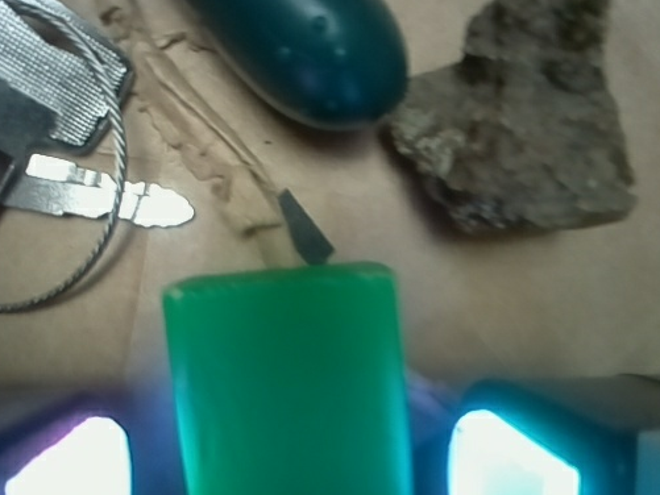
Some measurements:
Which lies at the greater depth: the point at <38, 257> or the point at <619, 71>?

point at <619, 71>

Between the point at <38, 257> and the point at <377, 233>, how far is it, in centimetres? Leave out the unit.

5.4

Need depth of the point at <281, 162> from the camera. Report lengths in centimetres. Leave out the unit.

7.0

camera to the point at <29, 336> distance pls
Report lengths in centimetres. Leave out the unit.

6.1

